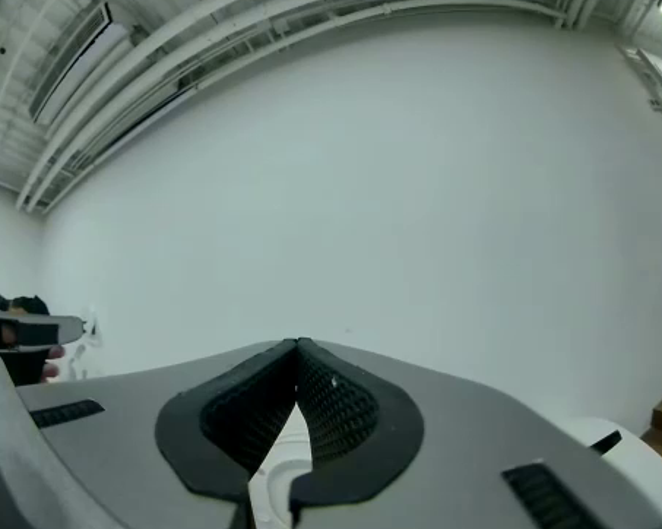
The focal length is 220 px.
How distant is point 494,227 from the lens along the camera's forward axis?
692 mm

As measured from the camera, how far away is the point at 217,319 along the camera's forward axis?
823mm

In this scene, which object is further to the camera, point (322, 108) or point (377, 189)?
point (322, 108)

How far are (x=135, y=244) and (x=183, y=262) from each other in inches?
18.04

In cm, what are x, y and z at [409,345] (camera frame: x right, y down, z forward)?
(25.3, 25.9, 69.5)

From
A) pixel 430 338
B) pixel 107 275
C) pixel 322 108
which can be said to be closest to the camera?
pixel 430 338

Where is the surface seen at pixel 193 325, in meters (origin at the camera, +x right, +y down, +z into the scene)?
(-0.581, 0.280, 0.839)

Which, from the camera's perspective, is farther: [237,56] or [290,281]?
[237,56]

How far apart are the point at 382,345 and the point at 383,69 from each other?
123.1 cm

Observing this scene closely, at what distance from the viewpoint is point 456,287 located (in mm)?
693

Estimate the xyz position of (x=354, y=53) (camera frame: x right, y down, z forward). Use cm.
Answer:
(17.7, -114.0, 90.4)

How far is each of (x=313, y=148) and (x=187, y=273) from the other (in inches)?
31.53

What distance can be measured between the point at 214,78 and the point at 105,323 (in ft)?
5.57

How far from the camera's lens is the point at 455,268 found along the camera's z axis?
2.305 ft

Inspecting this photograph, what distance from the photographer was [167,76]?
0.87m

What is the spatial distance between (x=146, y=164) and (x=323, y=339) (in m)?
1.55

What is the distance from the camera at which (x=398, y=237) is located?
2.460 feet

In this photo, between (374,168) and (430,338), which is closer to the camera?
(430,338)

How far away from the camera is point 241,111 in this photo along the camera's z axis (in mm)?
973

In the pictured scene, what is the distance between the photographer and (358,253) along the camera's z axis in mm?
765

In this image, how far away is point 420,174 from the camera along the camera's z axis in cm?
76.4

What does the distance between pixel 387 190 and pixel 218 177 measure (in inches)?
30.93

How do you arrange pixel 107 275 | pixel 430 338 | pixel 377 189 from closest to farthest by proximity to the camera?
1. pixel 430 338
2. pixel 377 189
3. pixel 107 275
